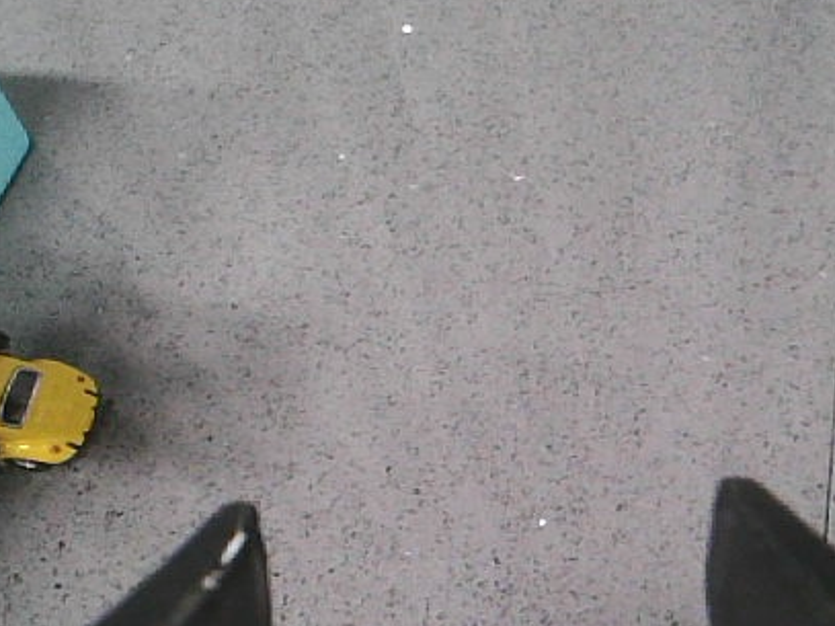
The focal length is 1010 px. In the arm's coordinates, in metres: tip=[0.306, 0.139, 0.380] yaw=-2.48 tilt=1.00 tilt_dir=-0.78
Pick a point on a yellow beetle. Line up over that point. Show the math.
Yellow beetle: at (35, 405)
Spot straight below the gripper: below the picture
Offset right in the picture: about -0.239 m
Offset up in the picture: about 0.170 m
Picture right, in the arm's axes = (cos(yaw), sin(yaw)) = (cos(-2.48), sin(-2.48)) = (-0.789, -0.614)
Picture up, in the arm's axes = (-sin(yaw), cos(yaw)) = (0.614, -0.789)
Move = offset right * picture right + offset up * picture up = -0.239 * (-0.789, -0.614) + 0.170 * (0.614, -0.789) = (0.293, 0.013) m
Goal = tip + move = (0.306, 0.139) + (0.293, 0.013) = (0.599, 0.152) m
Distance to move = sqrt(0.293^2 + 0.013^2) = 0.293 m
Lined up already (within 0.02 m)? 0.293 >= 0.02, so no
